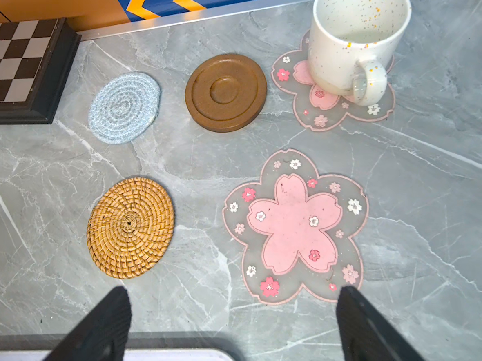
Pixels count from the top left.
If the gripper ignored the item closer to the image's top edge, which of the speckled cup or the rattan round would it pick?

The rattan round

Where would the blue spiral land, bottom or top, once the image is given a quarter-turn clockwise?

Top

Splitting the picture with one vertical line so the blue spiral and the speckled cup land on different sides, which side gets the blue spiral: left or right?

Left

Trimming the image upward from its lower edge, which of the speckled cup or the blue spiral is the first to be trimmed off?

The blue spiral

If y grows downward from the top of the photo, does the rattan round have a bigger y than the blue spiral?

Yes

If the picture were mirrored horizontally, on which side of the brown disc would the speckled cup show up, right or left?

Left

